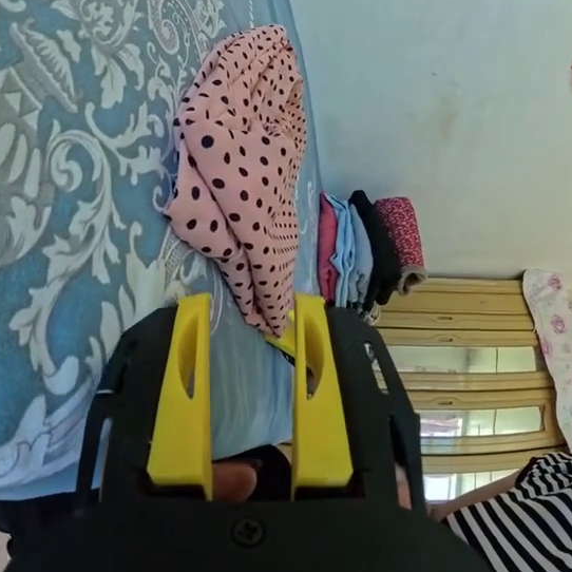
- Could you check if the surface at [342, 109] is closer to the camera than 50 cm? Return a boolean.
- False
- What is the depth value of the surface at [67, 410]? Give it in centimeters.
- 8.5 cm.
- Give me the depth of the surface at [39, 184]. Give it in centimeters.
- 8.1 cm.
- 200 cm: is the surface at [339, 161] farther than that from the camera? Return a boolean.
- False
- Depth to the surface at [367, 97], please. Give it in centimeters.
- 89.9 cm.
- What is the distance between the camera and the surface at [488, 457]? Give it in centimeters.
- 138.0 cm.
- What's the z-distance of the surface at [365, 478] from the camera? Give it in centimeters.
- 6.0 cm.
